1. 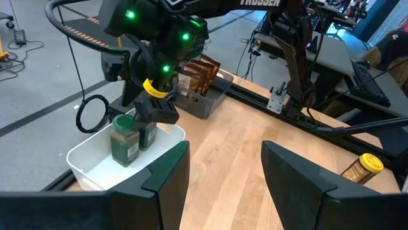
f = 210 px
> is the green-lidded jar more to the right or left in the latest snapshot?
Left.
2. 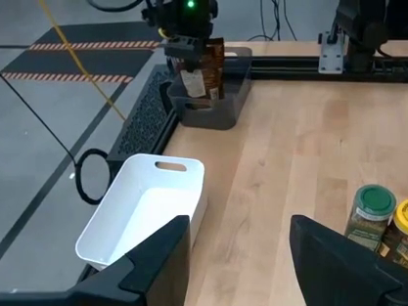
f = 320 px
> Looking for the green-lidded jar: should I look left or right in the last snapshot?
Right.
